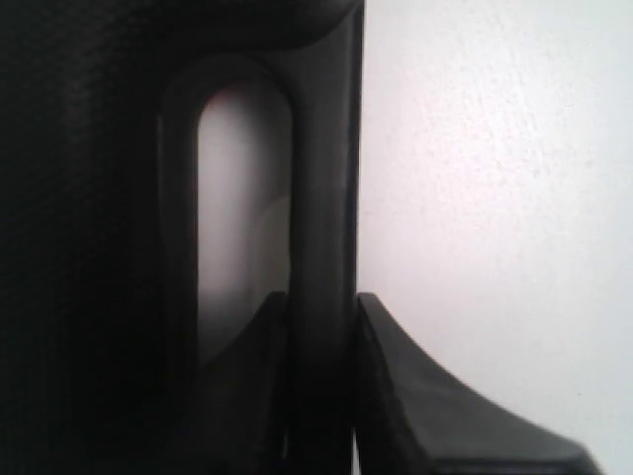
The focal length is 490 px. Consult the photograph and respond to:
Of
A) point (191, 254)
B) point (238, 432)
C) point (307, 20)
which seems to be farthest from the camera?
point (191, 254)

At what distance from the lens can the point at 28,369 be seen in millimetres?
105

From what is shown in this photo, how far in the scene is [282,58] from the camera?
9.4 cm

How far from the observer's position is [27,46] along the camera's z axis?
99mm

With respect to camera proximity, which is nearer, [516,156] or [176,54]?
[176,54]

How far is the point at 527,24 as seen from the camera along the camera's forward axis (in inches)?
5.12

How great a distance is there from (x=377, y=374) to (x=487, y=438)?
2.4 cm

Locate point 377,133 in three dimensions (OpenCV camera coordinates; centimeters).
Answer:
(1.7, -2.3, 13.3)

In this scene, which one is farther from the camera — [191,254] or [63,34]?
[191,254]

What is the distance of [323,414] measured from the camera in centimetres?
9.2

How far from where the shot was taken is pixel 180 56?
4.14 inches

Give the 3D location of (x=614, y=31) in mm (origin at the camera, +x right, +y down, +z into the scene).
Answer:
(79, -49, 130)

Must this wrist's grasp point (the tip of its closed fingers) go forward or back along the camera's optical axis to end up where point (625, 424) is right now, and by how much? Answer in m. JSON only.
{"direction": "forward", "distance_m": 0.019}

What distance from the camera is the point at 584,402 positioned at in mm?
138

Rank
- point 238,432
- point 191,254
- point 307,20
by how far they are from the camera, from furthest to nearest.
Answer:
1. point 191,254
2. point 307,20
3. point 238,432

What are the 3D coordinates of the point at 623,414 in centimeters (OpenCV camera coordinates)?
(8.7, 5.6, 13.9)

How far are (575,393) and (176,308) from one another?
11.1 centimetres

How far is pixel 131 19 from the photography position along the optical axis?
3.94 inches

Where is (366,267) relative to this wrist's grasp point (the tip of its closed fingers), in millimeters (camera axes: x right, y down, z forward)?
(13, -20, 16)

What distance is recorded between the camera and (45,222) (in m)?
0.102

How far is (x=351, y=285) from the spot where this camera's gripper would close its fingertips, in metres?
0.031

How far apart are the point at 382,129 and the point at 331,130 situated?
0.141 feet

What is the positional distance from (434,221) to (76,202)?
0.291 ft

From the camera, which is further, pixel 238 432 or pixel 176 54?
pixel 176 54

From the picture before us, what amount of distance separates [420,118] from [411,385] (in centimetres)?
7.9

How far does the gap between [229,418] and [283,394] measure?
1.0 centimetres

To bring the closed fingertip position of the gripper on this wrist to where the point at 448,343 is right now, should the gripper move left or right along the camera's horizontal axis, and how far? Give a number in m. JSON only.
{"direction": "right", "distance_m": 0.035}
